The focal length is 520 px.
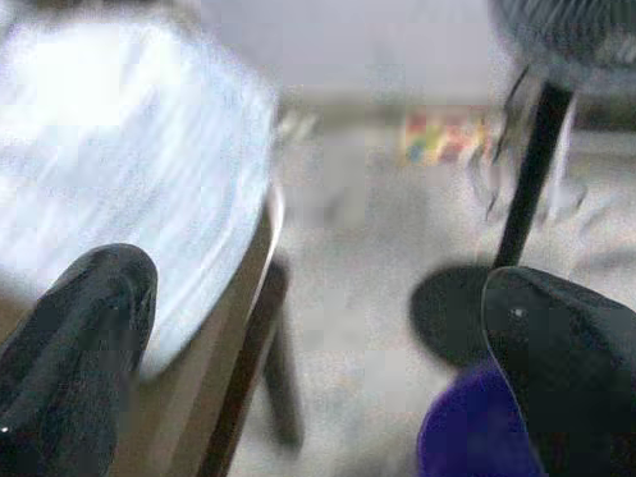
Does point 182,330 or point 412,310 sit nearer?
point 182,330

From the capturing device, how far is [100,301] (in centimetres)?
7.4

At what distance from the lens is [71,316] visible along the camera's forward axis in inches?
2.70

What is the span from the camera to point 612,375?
0.067m

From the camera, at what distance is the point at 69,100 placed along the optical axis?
0.696 ft

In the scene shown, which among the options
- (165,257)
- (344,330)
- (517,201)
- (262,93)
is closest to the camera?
(165,257)

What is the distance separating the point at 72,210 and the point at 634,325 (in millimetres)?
192

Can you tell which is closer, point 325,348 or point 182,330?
point 182,330

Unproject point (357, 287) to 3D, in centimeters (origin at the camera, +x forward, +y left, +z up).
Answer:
(103.4, -7.7, -9.6)

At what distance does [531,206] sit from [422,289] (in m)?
0.295

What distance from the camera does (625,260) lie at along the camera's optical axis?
42.48 inches

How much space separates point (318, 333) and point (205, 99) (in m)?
0.739

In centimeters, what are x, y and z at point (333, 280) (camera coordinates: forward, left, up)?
(104.4, -3.0, -8.5)

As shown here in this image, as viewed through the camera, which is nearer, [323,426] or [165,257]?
[165,257]

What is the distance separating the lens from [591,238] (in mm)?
1124

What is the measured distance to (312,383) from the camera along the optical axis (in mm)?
895

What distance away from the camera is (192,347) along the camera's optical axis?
11.86 inches

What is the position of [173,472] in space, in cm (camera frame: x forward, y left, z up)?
(27.4, 7.8, -12.6)

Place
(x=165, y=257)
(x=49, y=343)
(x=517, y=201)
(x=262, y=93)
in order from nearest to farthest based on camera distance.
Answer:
(x=49, y=343) < (x=165, y=257) < (x=262, y=93) < (x=517, y=201)

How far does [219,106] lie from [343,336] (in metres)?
0.731

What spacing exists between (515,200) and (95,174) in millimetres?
693

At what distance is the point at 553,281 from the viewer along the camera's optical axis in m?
0.088

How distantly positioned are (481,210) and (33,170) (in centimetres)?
109.9
